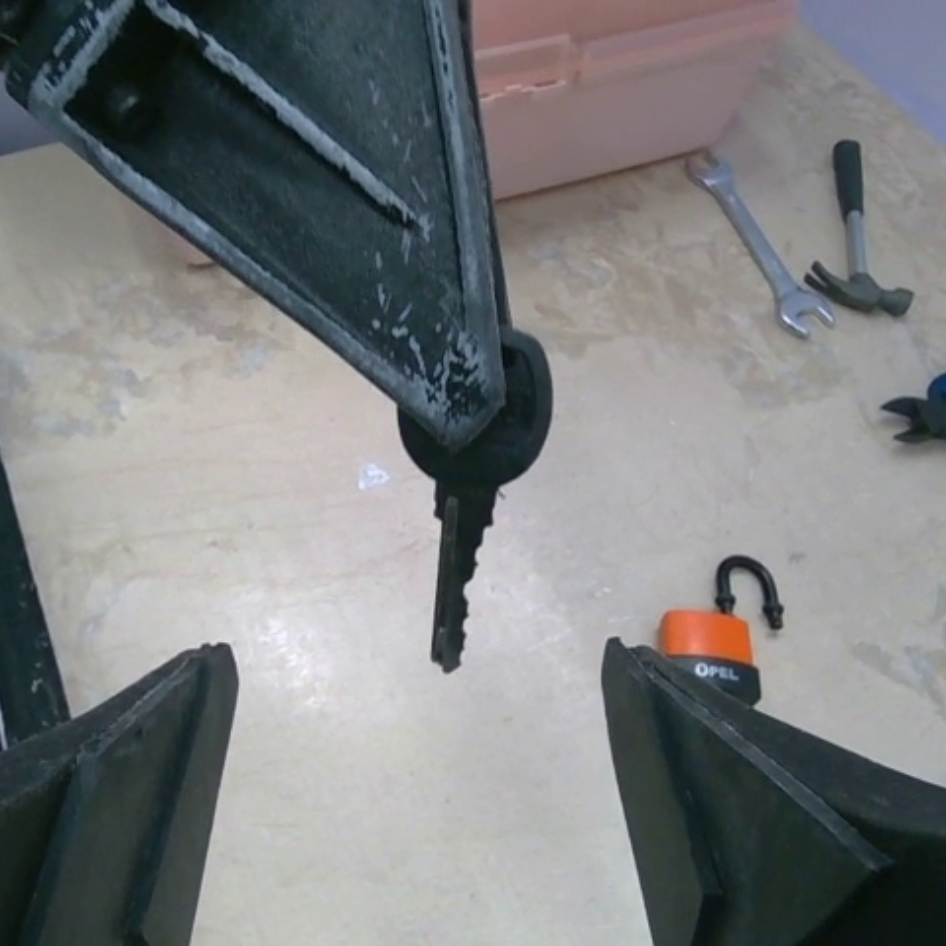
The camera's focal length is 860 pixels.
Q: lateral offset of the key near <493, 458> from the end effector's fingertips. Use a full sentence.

The TCP must translate sideways to align with the key near <493, 458>, by 1.2 cm to the right.

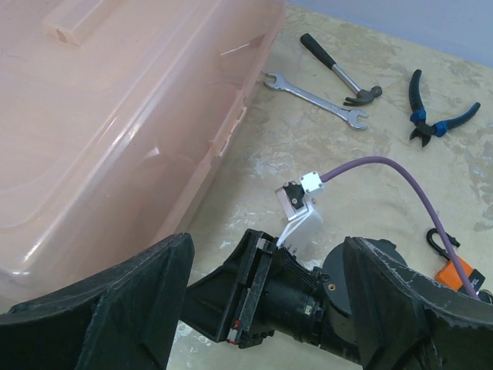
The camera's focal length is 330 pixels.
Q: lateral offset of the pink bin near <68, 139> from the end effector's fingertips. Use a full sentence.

The TCP must translate sideways to align with the pink bin near <68, 139>, by 12.1 cm to the left.

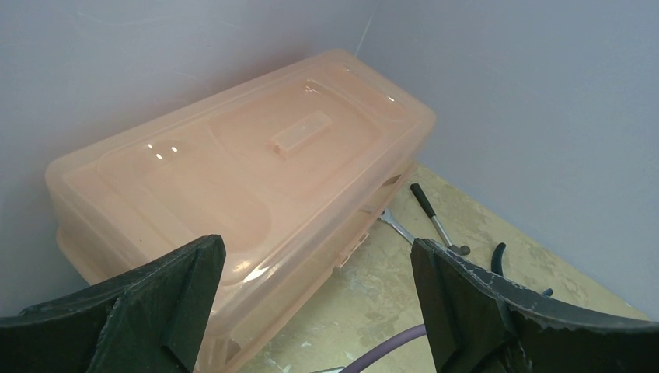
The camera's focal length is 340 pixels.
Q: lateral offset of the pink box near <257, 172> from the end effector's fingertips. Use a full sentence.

The TCP must translate sideways to align with the pink box near <257, 172>, by 6.1 cm to the left.

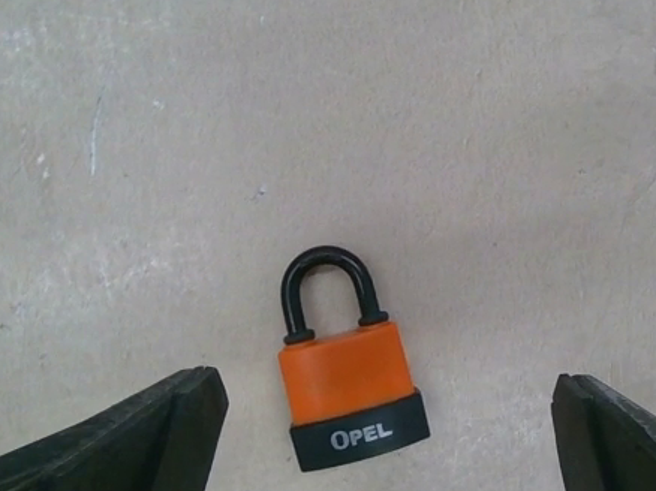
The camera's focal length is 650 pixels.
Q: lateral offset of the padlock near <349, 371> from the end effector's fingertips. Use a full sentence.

The TCP must translate sideways to align with the padlock near <349, 371>, by 1.5 cm to the left.

